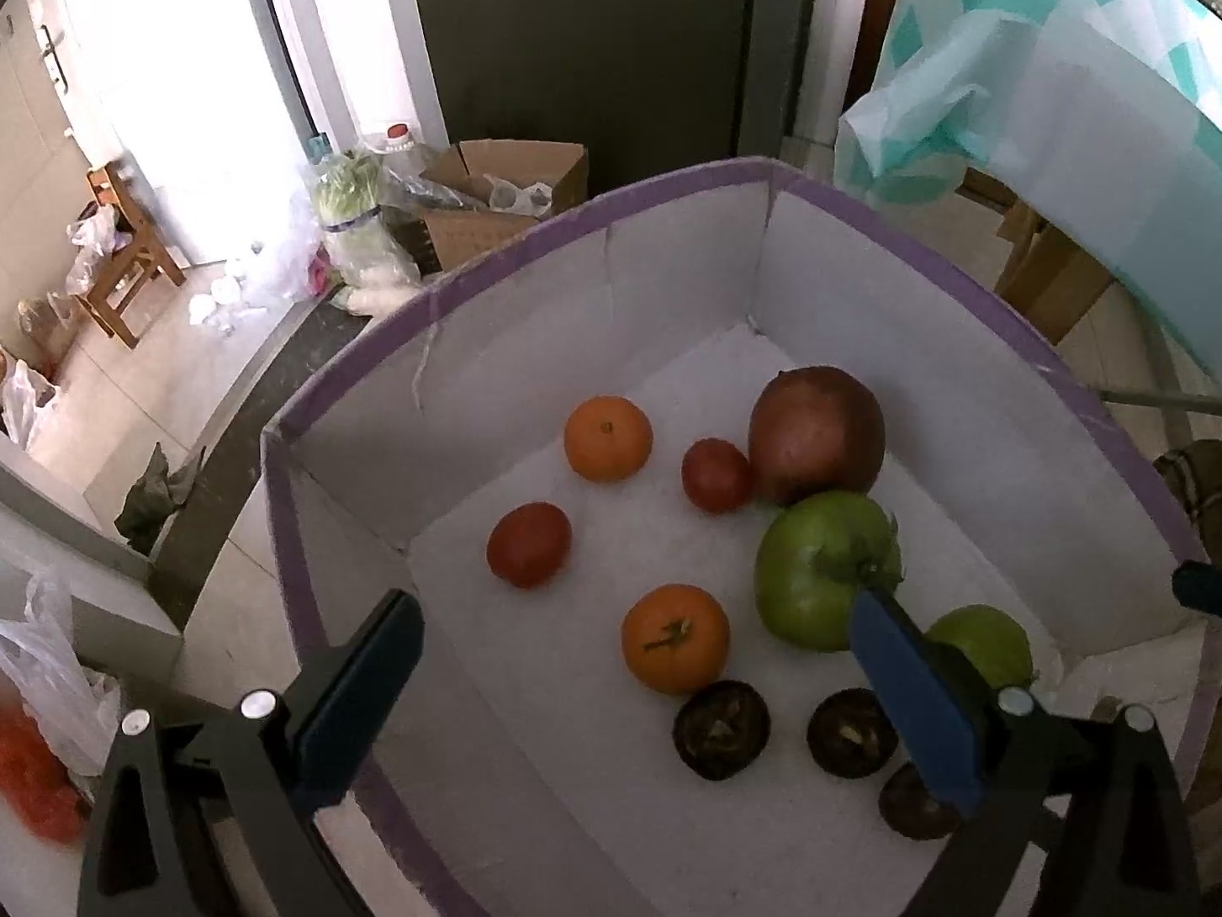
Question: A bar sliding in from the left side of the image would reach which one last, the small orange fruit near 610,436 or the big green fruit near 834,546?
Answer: the big green fruit

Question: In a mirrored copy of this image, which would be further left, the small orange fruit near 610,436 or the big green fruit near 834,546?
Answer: the big green fruit

